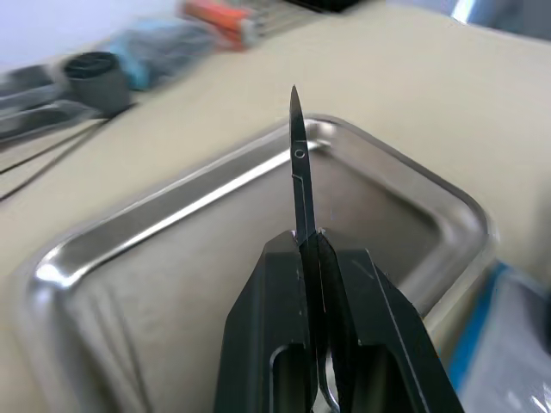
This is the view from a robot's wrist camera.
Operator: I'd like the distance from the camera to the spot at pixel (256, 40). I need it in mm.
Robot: 529
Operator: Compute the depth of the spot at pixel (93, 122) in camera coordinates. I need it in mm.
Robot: 380
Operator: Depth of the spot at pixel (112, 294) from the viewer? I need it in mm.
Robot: 234
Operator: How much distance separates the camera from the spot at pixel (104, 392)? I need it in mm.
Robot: 191
